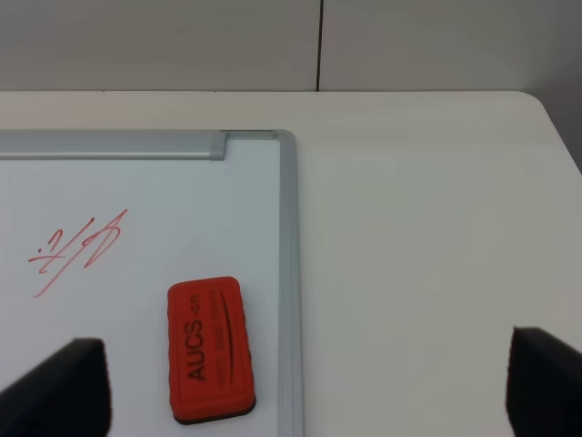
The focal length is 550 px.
How much further along its pointing direction must the tool tip go to reach the level of the eraser? A rough figure will do. about 22cm
The eraser is to the right of the end effector, true? True or false? false
